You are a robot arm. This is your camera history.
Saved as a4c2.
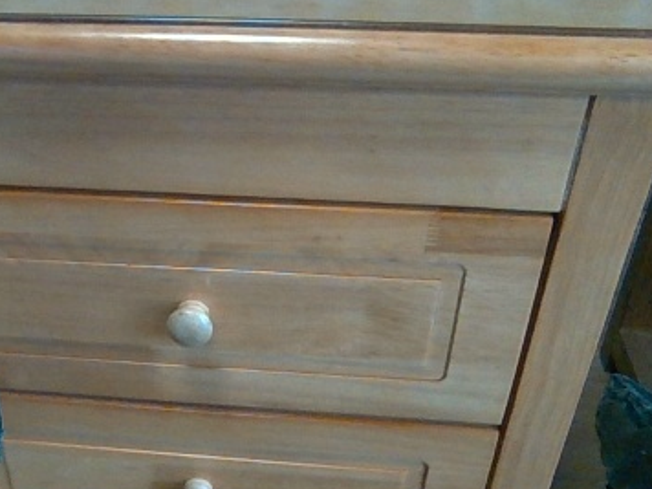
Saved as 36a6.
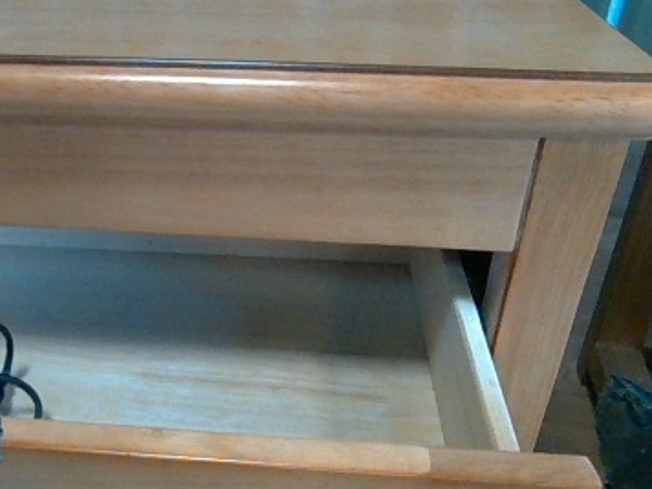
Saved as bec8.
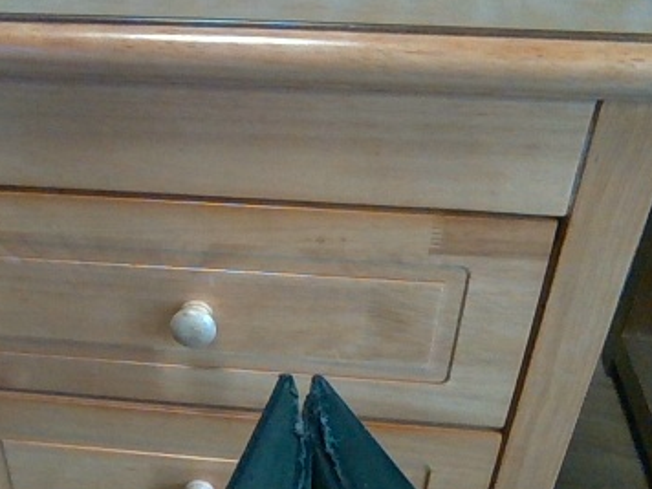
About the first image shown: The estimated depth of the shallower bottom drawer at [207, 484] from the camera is forty-nine centimetres.
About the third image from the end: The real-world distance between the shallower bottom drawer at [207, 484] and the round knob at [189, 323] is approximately fifteen centimetres.
